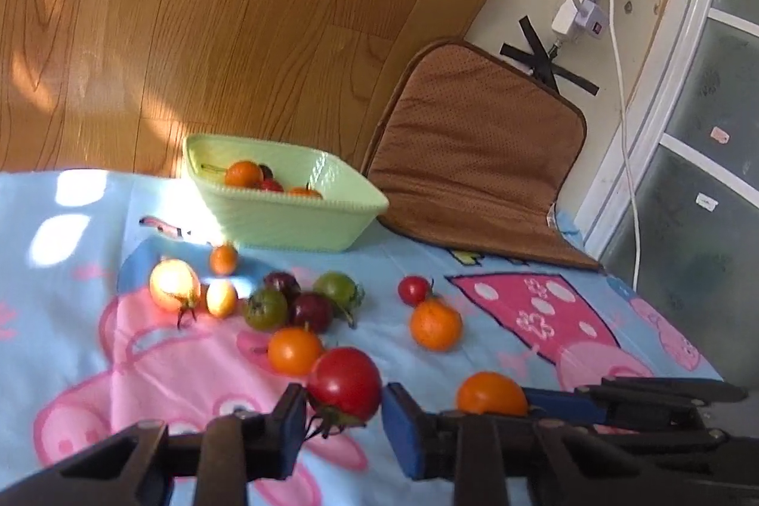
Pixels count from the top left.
Looking at the red tomato, how wide is it? Answer in a sentence.
Answer: The span of the red tomato from edge to edge is 26 millimetres.
Of the light green bowl and the brown cushion, which sits deeper in the scene? Answer in a sentence.
Answer: Between the light green bowl and the brown cushion, the more distant from the lens is the brown cushion.
In terms of distance to the camera, which is greater: the red tomato or the wood-pattern sheet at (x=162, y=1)? Answer in a sentence.
Answer: Ranking the red tomato and the wood-pattern sheet by depth, the farther comes out as the wood-pattern sheet.
Which is the more distant of the blue Peppa Pig cloth and the orange fruit? Answer in a sentence.
Answer: When the blue Peppa Pig cloth and the orange fruit are compared by camera distance, the farther is the orange fruit.
